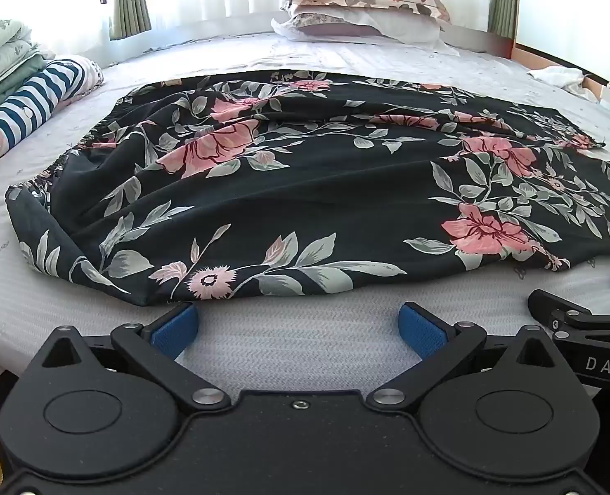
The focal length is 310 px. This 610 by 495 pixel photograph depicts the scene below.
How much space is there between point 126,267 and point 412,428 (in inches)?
6.97

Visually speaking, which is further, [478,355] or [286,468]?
[478,355]

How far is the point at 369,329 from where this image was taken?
14.4 cm

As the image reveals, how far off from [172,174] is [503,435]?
0.270 metres

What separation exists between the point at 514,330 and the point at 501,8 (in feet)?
6.740

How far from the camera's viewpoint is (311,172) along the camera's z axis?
0.790ft

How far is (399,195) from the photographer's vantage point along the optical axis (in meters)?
0.218

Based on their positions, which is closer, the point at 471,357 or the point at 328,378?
the point at 471,357

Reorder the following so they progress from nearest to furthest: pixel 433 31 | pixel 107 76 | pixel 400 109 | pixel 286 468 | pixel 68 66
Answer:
pixel 286 468 < pixel 400 109 < pixel 68 66 < pixel 107 76 < pixel 433 31

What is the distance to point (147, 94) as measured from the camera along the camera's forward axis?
396mm

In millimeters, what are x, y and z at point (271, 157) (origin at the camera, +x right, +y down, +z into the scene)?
(-29, -78, 259)

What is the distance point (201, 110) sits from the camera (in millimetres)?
352

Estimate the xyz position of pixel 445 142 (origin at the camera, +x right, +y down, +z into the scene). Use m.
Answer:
(0.149, -0.109, 0.287)

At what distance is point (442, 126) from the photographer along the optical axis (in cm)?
31.9

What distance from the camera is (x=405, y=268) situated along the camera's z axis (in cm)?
16.3

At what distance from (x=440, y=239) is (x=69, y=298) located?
24.3 centimetres

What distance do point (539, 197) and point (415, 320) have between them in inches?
8.38

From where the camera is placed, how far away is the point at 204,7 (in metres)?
1.237

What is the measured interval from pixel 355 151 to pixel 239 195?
0.122 meters

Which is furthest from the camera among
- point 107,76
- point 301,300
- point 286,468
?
point 107,76

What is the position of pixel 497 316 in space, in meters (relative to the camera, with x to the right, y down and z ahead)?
(0.108, 0.040, 0.146)

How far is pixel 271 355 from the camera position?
5.30 inches

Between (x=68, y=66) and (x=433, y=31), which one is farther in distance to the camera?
(x=433, y=31)
